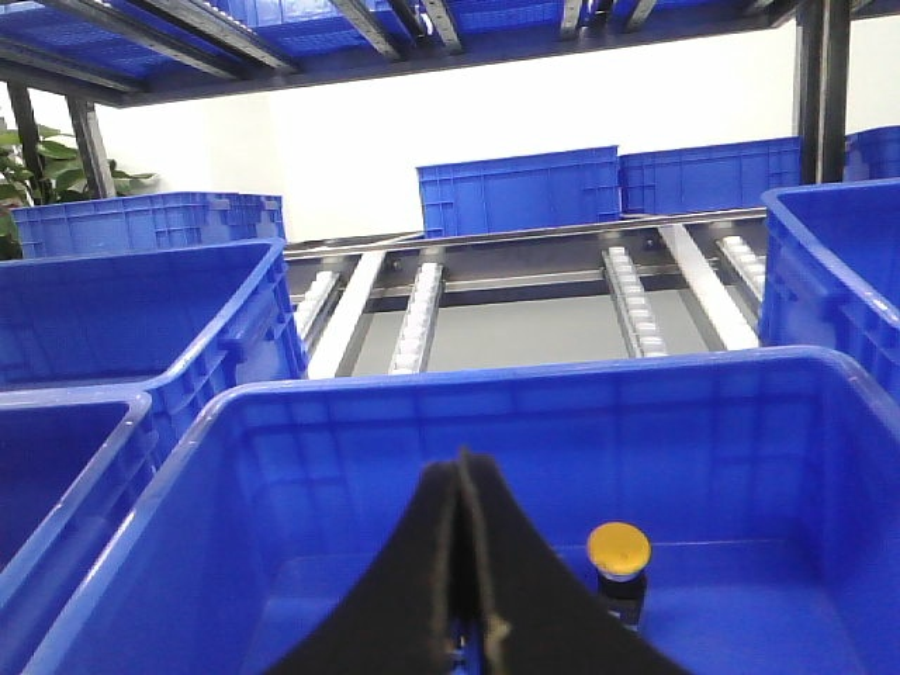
Query: I'd like to know the width of the yellow button. Give it in centimeters.
Result: 3.7 centimetres.
Query: Tell me how far it is between the yellow button at (x=616, y=544) and the blue crate at (x=754, y=460). Give it in centimeters.
Result: 12.5 centimetres.
Query: In terms of distance to the camera, which is greater: the blue box at (x=554, y=189) or the yellow button?
Result: The blue box.
